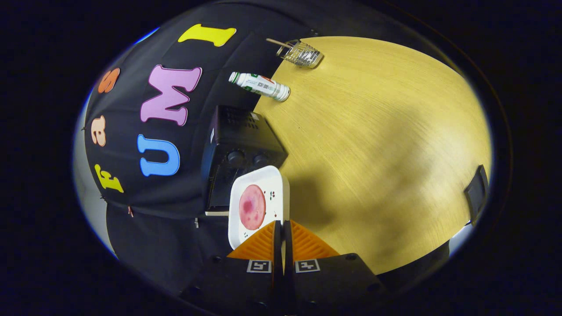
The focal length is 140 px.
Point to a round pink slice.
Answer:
[251,207]

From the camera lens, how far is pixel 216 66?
0.48m

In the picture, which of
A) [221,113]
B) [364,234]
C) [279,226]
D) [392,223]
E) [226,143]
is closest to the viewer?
[279,226]

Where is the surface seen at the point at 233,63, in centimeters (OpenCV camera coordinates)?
(-25.0, -56.2, 50.2)

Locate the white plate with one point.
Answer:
[272, 180]

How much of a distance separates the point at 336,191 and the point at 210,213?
418 mm

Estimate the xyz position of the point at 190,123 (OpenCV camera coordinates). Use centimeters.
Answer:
(-50.5, -24.9, 62.1)

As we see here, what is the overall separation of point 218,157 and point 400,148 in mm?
339

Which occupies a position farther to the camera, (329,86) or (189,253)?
(189,253)

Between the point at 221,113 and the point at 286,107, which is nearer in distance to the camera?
the point at 221,113

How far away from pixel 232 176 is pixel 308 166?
188 mm

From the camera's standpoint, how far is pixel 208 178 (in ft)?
1.04

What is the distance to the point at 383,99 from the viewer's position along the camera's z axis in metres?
0.18

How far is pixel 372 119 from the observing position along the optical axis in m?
0.21

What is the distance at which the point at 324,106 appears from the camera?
298 millimetres

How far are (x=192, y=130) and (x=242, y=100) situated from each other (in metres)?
0.33

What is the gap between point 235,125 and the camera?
33.7cm

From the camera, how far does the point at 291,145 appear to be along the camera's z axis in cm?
38.5

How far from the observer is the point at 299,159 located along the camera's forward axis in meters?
0.35
